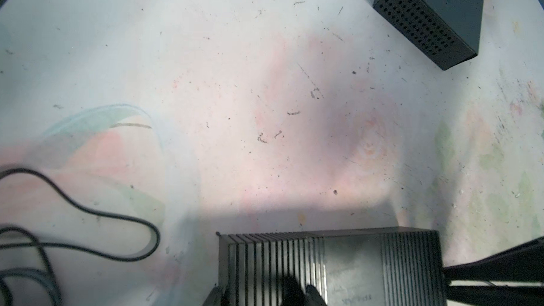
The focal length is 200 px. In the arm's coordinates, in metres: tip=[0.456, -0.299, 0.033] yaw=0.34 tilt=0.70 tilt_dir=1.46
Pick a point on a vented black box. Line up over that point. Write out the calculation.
Vented black box: pixel (436, 12)
Spot straight below the gripper: (260, 295)
Error right in the image ≈ 0.156 m
Error up in the image ≈ 0.190 m
Image right, in the arm's axes = (cos(yaw), sin(yaw)) = (cos(0.34), sin(0.34)) = (0.943, 0.333)
Image up, in the arm's axes = (-sin(yaw), cos(yaw)) = (-0.333, 0.943)
Move = error right × image right + error up × image up = 0.156 × (0.943, 0.333) + 0.190 × (-0.333, 0.943) = (0.084, 0.231) m
Target = tip + move = (0.456, -0.299) + (0.084, 0.231) = (0.540, -0.068) m
Distance to move = √(0.084² + 0.231²) = 0.246 m
Lined up before moving (within 0.02 m)? 0.246 ≥ 0.02, so no
